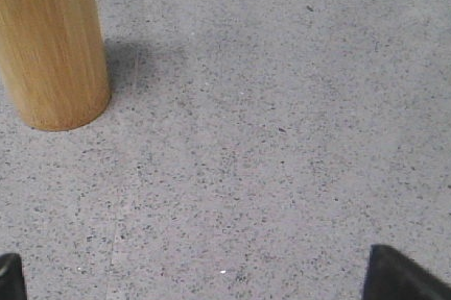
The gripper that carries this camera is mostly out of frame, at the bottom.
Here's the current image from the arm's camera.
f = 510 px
Prompt: what's the forward distance to the bamboo cup at <36, 14> from the fingertips along the gripper's axis
In centimetres, please. Digits only.
Response: 23.5

Prompt: The bamboo cup at <36, 14>, left or right of the fingertips, and how much in centimetres? Digits only. Positive means right.
Response: -10.4

Prompt: vertical offset of the bamboo cup at <36, 14> from the tool axis in the gripper's frame in centimetres? Digits only. Count down as positive.
Response: -3.6

